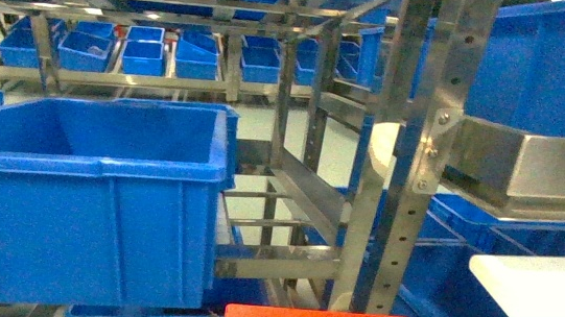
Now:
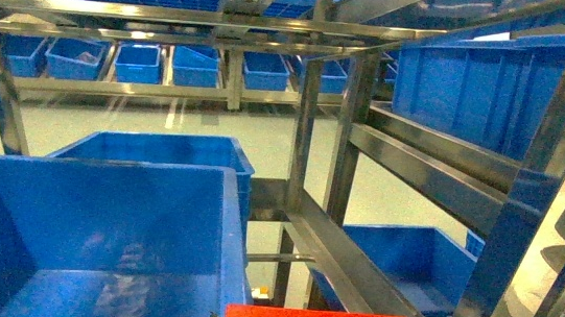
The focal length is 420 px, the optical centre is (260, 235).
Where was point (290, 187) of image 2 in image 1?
[273, 148]
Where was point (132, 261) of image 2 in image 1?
hidden
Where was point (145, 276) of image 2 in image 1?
hidden
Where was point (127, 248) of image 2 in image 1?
hidden
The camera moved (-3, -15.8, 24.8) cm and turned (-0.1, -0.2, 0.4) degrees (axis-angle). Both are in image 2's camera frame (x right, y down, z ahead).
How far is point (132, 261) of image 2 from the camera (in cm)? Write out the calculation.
Match in image 1: hidden, so can't triangulate
Depth ≈ 62.1 cm
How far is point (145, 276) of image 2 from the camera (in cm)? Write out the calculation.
Match in image 1: hidden, so can't triangulate
Depth ≈ 61.7 cm
